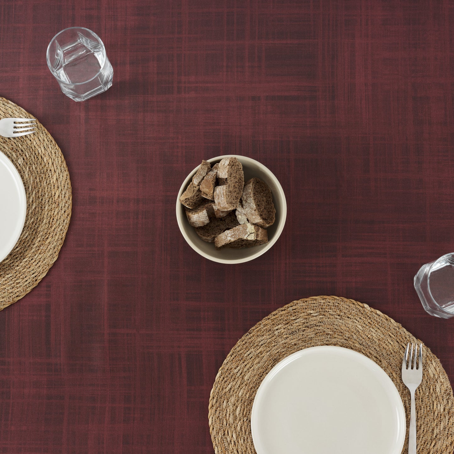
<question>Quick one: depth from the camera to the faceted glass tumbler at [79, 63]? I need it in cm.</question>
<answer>87.7 cm</answer>
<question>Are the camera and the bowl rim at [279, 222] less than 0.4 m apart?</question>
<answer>No</answer>
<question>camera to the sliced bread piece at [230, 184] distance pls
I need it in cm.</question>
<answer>76.7 cm</answer>
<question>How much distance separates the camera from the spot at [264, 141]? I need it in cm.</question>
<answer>87.3 cm</answer>
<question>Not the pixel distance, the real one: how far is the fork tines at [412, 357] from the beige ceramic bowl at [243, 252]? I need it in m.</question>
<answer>0.288 m</answer>
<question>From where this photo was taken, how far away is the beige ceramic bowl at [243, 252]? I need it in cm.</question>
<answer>81.3 cm</answer>
